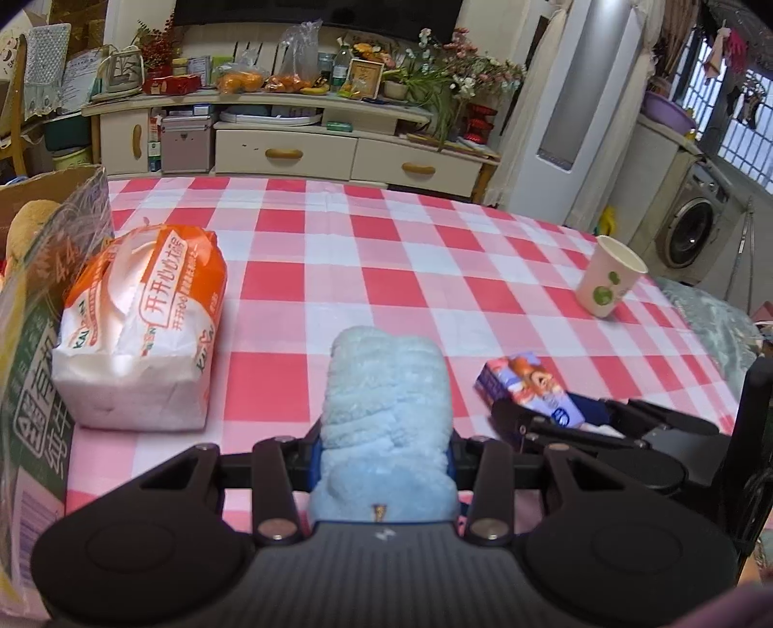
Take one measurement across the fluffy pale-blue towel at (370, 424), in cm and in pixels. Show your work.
Actual size: about 4.1 cm
Edges: (322, 424), (452, 424)
Apparent size = 452 - 322 = 130 px
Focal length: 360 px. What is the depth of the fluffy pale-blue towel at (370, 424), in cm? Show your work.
Distance = focal length * actual size / apparent size = 360 * 4.1 / 130 = 11.4 cm
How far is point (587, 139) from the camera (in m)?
1.101
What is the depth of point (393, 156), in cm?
124.8
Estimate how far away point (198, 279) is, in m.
0.179
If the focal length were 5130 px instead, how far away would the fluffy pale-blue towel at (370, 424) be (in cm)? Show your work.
Distance = focal length * actual size / apparent size = 5130 * 4.1 / 130 = 161.8 cm
